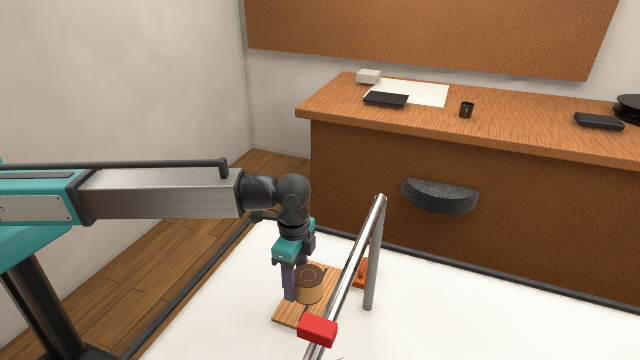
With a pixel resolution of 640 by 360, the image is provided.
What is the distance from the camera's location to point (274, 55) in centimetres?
305.6

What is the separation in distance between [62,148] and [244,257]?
4.573 ft

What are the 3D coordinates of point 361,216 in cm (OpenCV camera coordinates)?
(27.2, 23.9, 232.2)

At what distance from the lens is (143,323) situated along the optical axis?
1.869 m

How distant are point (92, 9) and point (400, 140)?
1751 millimetres

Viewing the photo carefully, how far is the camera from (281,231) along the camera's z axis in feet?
2.410

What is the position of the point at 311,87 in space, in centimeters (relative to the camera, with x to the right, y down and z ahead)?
(-7.4, -80.3, 307.6)

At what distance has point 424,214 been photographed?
84.28 inches

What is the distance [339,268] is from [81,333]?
1.591 metres

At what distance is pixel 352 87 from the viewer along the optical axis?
2.386 m

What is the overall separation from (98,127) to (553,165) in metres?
2.411

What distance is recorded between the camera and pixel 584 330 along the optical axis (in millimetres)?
862

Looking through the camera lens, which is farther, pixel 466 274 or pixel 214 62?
pixel 214 62

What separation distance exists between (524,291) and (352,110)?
51.78 inches

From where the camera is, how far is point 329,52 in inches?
110.13

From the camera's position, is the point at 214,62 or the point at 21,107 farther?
the point at 214,62

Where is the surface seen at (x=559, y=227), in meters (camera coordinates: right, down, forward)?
(1.269, 0.252, 1.878)

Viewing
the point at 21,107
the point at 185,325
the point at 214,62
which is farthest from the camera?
the point at 214,62

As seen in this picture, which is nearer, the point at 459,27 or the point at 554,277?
the point at 554,277

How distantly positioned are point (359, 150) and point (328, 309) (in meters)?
1.657

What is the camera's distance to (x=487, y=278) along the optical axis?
1002 mm

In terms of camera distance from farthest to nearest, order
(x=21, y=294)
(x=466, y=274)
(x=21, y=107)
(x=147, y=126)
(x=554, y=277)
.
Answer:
1. (x=147, y=126)
2. (x=554, y=277)
3. (x=21, y=107)
4. (x=21, y=294)
5. (x=466, y=274)

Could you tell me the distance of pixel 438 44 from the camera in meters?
2.488
